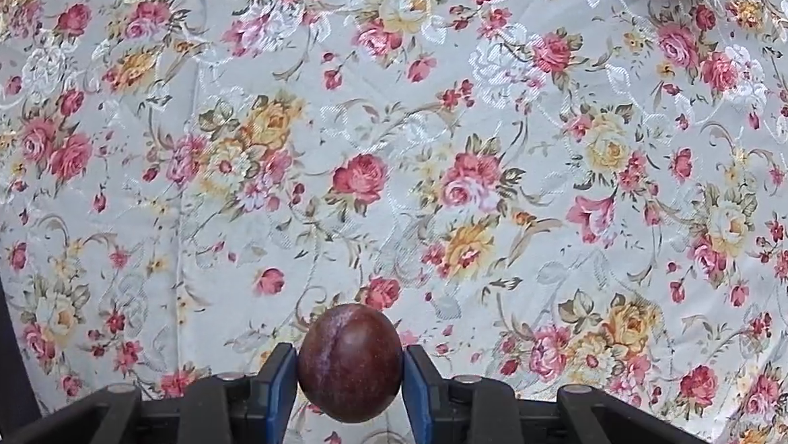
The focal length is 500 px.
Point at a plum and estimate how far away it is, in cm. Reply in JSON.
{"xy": [350, 362], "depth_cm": 12.1}
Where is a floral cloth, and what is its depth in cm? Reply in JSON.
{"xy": [341, 95], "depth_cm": 23.0}
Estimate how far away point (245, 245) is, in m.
0.229
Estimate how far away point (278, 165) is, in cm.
23.0
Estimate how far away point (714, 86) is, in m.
0.215
